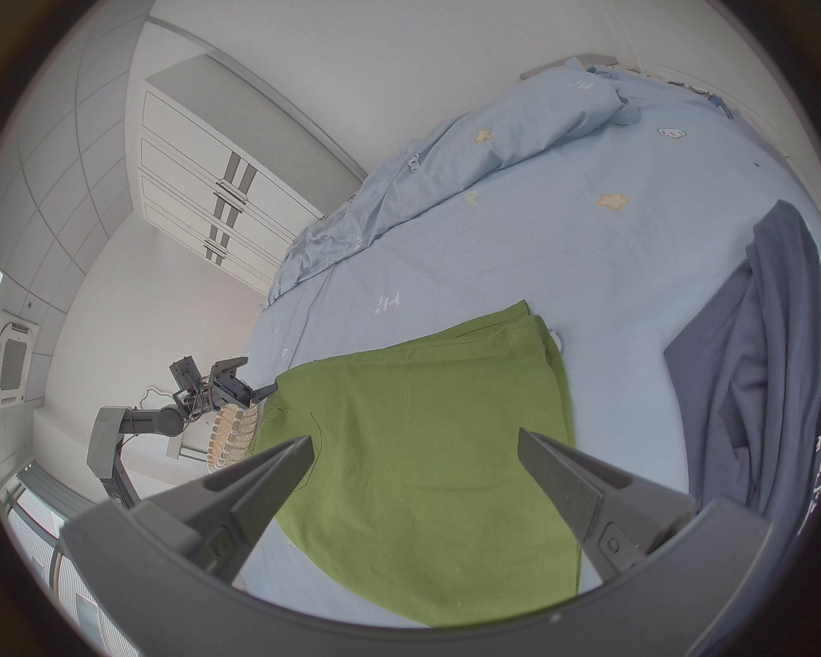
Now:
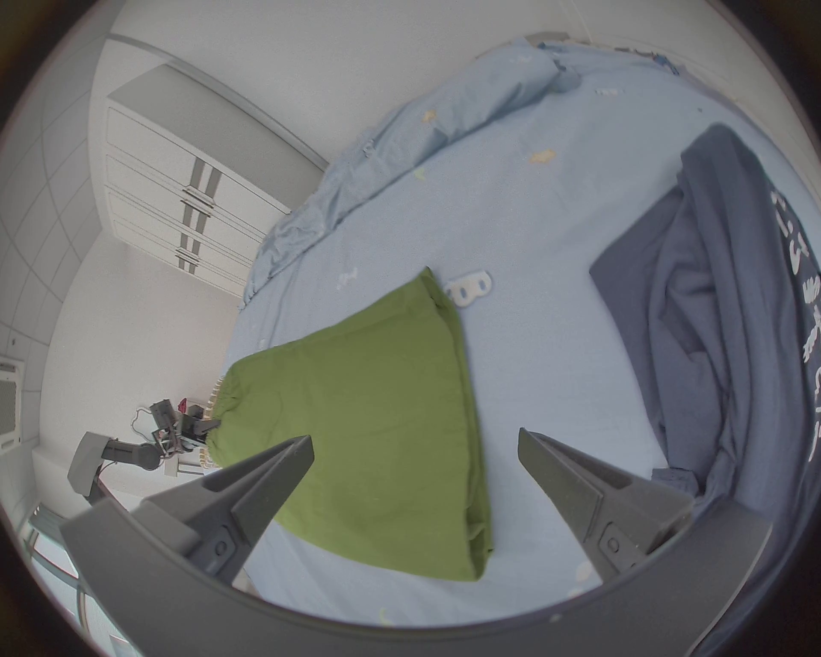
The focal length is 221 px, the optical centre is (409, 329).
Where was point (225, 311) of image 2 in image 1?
[248, 306]
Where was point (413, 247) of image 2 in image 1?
[467, 283]
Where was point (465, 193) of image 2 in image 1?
[527, 230]
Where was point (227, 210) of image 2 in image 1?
[259, 208]
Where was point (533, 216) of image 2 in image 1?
[606, 271]
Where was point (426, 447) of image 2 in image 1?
[476, 514]
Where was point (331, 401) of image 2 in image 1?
[364, 441]
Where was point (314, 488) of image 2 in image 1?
[339, 528]
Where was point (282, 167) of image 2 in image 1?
[318, 171]
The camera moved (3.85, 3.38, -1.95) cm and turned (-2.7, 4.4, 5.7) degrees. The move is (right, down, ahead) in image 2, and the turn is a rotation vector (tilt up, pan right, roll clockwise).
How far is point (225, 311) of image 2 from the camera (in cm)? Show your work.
In image 1: (248, 306)
Lens distortion: too large to triangulate
Depth ≈ 221.2 cm
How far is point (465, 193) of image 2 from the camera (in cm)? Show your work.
In image 1: (527, 230)
Lens distortion: too large to triangulate
Depth ≈ 25.9 cm
